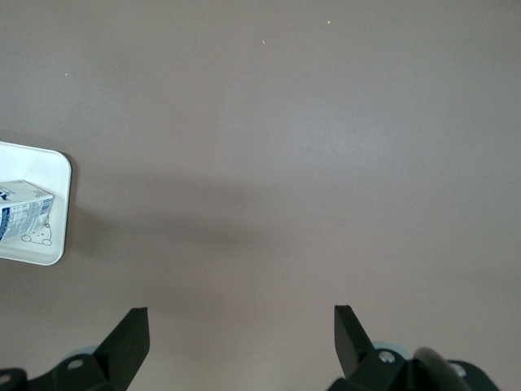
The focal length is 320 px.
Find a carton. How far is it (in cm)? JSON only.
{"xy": [26, 204], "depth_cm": 52.3}
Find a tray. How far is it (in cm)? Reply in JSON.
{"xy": [44, 167], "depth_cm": 58.1}
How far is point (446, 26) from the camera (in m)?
0.52
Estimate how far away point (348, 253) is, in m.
0.58
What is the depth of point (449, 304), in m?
0.58
